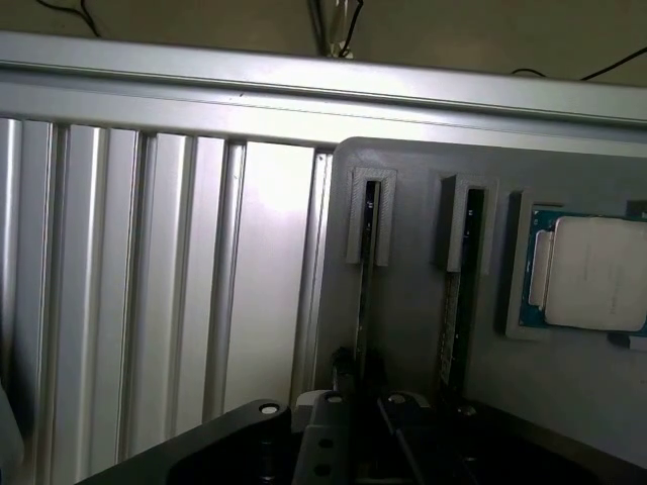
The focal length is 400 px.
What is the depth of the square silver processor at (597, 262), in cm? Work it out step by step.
Physical size ~ 4.1 cm
Endpoints: (595, 328), (600, 217)
Size in the image = sqrt((600 - 595)**2 + (328 - 217)**2) = 111 px
Depth = focal length * physical size / size in the image = 400 * 4.1 / 111 = 14.8 cm
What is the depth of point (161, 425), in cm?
18.5
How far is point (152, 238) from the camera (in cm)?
17.9
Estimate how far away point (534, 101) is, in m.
0.165
